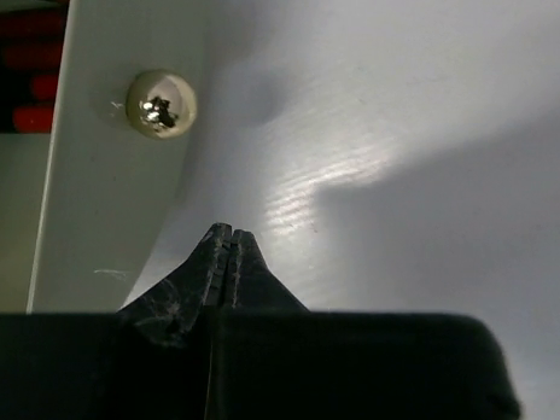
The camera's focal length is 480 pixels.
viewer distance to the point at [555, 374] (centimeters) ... 17
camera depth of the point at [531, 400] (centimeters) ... 18
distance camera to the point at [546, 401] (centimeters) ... 18
